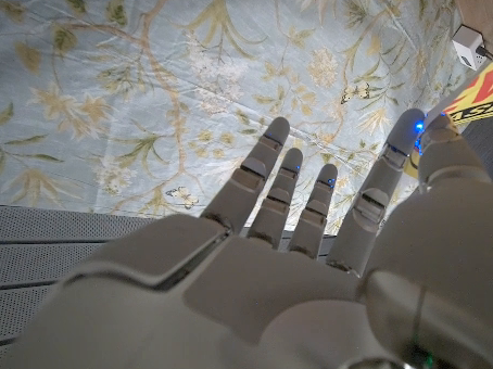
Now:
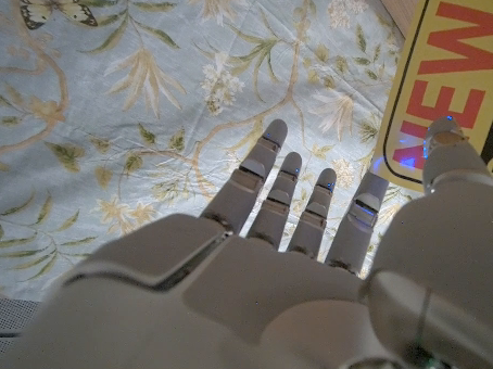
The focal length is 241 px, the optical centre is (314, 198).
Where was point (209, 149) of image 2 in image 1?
[160, 25]
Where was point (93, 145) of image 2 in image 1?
[1, 10]
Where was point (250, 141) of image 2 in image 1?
[212, 19]
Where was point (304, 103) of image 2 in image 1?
out of view
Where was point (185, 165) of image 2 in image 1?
[133, 47]
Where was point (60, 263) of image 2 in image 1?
[11, 164]
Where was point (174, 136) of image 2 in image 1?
[110, 3]
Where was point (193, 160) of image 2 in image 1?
[143, 40]
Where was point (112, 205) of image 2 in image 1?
[53, 97]
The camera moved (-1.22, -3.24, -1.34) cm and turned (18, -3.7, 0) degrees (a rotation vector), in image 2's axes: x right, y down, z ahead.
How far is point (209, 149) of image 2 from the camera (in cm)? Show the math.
Same point in image 1: (160, 25)
Lens distortion: small, but non-square pixels can throw off triangulation
Depth ≈ 48.4 cm
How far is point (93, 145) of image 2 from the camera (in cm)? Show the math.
Same point in image 1: (1, 10)
Lens distortion: small, but non-square pixels can throw off triangulation
Depth ≈ 42.2 cm
